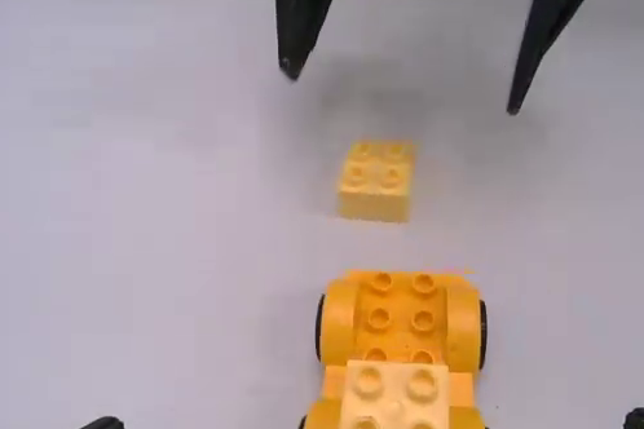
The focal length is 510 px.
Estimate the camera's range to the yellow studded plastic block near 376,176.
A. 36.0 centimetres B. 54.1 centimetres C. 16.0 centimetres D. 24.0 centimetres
D.

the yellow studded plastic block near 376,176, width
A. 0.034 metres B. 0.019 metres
A.

